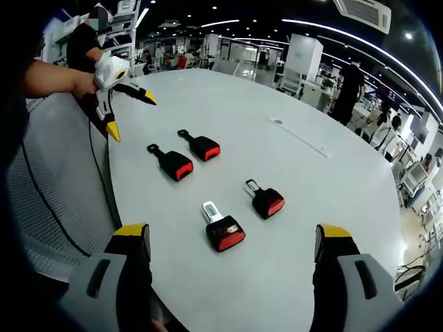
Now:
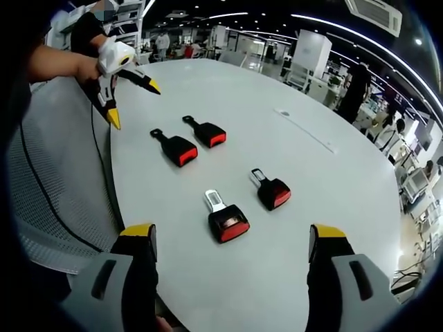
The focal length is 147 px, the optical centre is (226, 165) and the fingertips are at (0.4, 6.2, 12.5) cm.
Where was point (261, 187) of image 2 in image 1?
[256, 197]
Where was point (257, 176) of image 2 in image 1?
[251, 186]
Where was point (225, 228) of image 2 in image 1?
[222, 238]
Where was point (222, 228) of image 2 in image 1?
[219, 238]
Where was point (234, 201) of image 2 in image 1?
[230, 212]
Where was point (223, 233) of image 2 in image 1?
[221, 242]
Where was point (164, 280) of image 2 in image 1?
[166, 288]
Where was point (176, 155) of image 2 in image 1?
[172, 170]
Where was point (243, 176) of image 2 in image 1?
[238, 187]
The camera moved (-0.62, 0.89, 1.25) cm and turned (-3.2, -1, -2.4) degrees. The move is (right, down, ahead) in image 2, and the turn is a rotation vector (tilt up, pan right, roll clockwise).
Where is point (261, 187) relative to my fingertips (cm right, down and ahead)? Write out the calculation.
In image 1: (256, 197)
Lens distortion: small
Corrected for the turn = (256, 197) rotated by (3.2, 1, 2.4) degrees = (257, 190)
Shift in x = 257 - 261 = -4 px, too small to triangulate
Depth ≈ 27.5 cm
Right of the camera ≈ 6.9 cm
Down from the camera ≈ 4.2 cm
Offset = (right, down, depth) - fingertips = (6.9, 4.2, 27.5) - (0.4, 6.2, 12.5) = (6.5, -2.0, 15.0) cm
Would closing now pinch that exact spot? no
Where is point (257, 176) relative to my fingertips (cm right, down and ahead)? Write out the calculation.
In image 1: (251, 186)
Lens distortion: small
Corrected for the turn = (251, 186) rotated by (3.2, 1, 2.4) degrees = (253, 179)
Shift in x = 253 - 257 = -4 px, too small to triangulate
Depth ≈ 31.0 cm
Right of the camera = (x - centre x) · depth / focal length = (257 - 226) · 31.0 / 147 = 6.5 cm
Down from the camera = (y - centre y) · depth / focal length = (176 - 165) · 31.0 / 147 = 2.3 cm
Offset = (right, down, depth) - fingertips = (6.5, 2.3, 31.0) - (0.4, 6.2, 12.5) = (6.1, -3.9, 18.5) cm
Would closing now pinch that exact spot? no
